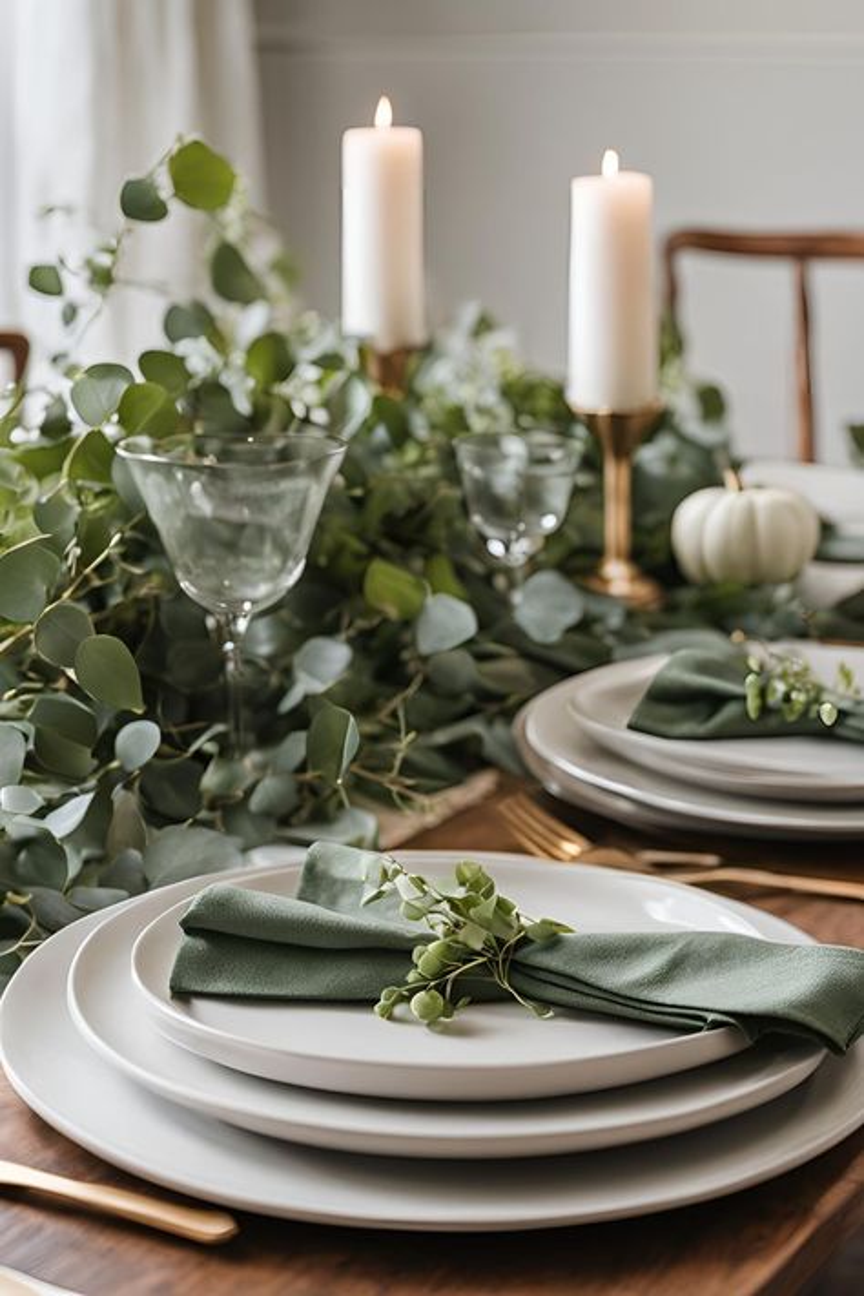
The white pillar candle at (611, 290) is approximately 0.05 meters in width.
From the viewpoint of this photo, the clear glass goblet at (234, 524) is 1.32 meters away.
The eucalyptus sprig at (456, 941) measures 0.07 meters across.
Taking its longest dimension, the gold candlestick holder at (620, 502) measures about 0.11 meters.
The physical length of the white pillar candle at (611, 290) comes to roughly 0.15 meters.
